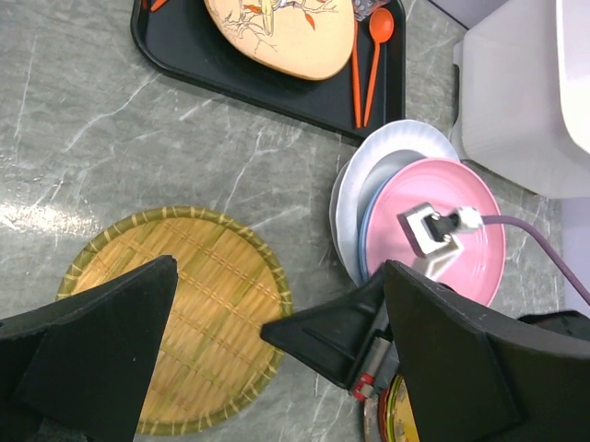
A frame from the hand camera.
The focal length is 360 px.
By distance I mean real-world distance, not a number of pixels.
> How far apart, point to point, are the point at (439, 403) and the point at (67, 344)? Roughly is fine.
9 centimeters
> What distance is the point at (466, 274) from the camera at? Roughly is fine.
43 centimeters
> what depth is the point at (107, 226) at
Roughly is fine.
30 centimeters
